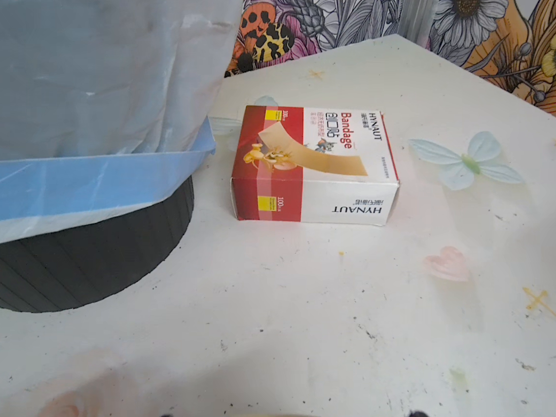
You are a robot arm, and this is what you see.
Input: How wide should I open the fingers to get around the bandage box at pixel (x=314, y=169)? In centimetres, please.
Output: 13.0
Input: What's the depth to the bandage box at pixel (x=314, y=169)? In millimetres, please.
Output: 264
